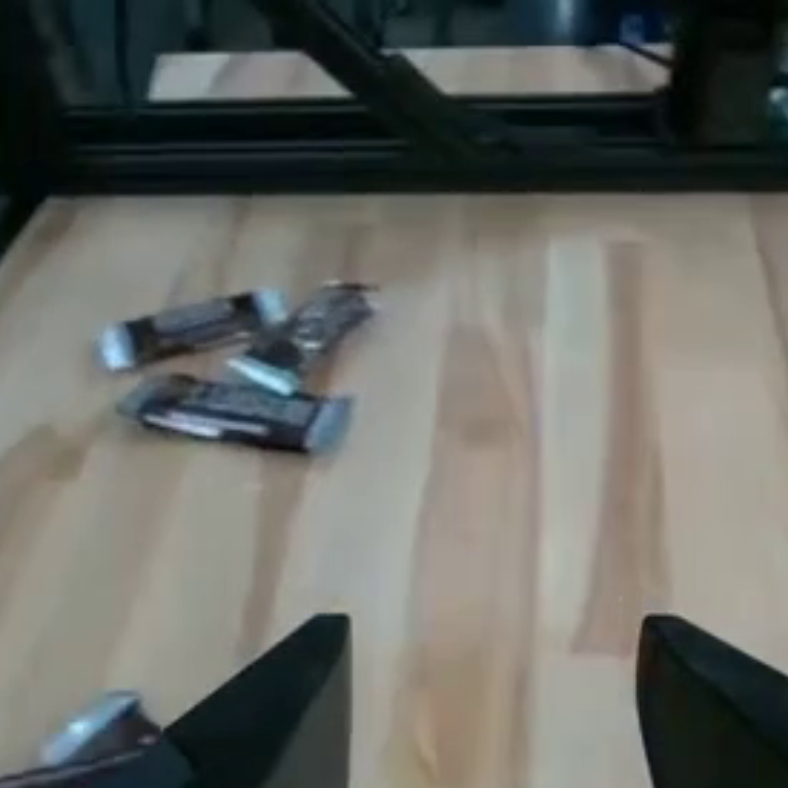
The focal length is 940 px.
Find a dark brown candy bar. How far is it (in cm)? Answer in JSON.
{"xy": [236, 414], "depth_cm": 36.5}
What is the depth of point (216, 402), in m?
0.370
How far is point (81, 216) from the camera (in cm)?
49.2
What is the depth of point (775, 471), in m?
0.335
